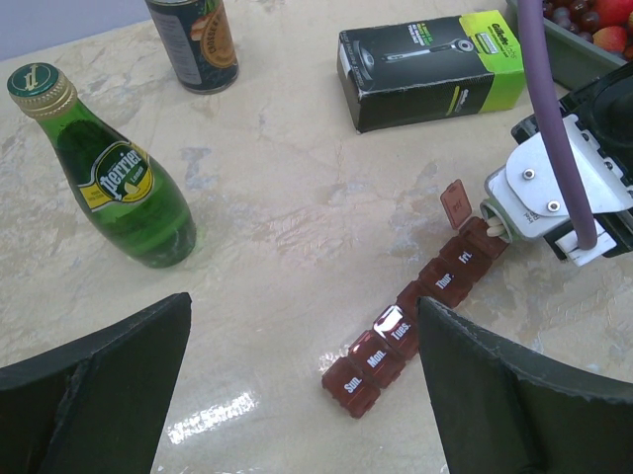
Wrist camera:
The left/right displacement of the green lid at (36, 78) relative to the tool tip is 13.9 centimeters to the left.
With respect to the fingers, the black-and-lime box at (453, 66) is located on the right.
